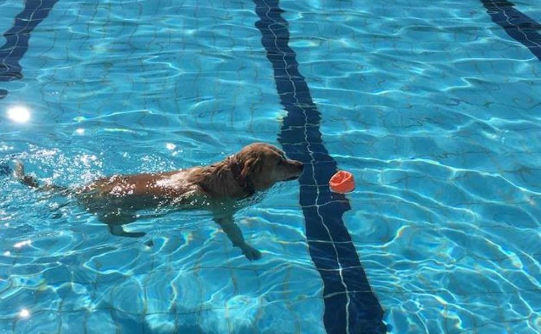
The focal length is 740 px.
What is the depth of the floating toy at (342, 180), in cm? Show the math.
Endpoints: (328, 182), (355, 182)
Actual size ≈ 21.6 cm
Size in pixels = 355 - 328 = 27 px
Depth = focal length * actual size / size in pixels = 740 * 21.6 / 27 = 592.0 cm
